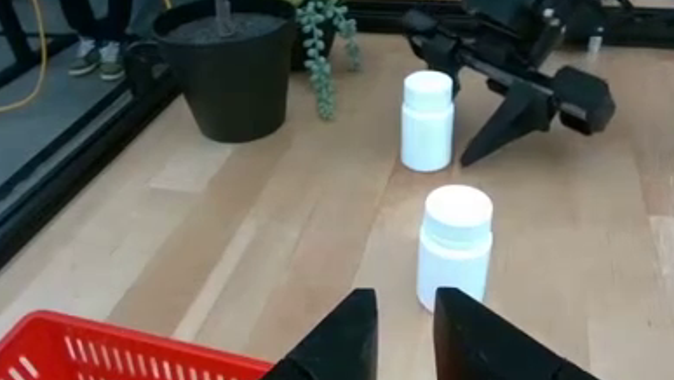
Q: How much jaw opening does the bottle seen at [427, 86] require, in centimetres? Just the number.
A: 3.6
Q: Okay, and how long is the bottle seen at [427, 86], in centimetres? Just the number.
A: 7.5
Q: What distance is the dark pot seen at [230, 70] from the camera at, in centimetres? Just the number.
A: 43.6
